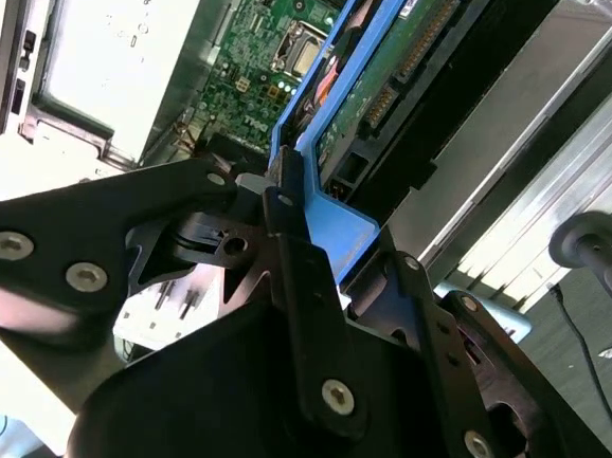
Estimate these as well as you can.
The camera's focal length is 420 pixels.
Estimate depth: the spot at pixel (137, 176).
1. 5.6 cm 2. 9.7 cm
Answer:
2.
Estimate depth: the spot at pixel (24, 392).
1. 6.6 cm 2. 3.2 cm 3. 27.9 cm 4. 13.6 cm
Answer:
1.
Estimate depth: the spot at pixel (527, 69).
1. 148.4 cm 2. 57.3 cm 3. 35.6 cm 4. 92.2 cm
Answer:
3.
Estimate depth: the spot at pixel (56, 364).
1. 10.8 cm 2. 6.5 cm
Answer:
2.
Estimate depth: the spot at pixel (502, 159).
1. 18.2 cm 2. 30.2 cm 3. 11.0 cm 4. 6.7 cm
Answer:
2.
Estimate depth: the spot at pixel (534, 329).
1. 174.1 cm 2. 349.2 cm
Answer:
1.
